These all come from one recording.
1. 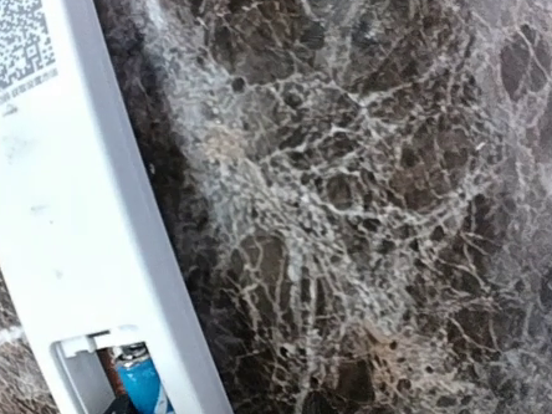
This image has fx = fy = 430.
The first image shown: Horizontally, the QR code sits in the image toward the left.
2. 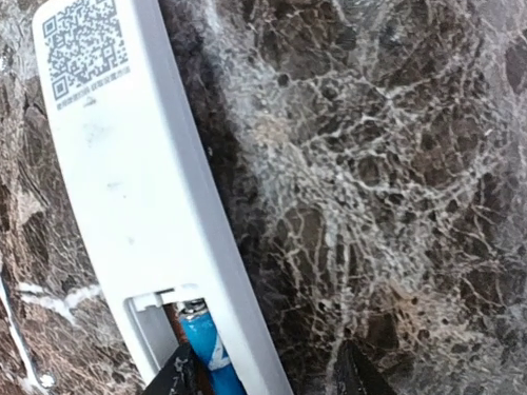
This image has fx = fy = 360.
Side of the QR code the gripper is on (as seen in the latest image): right
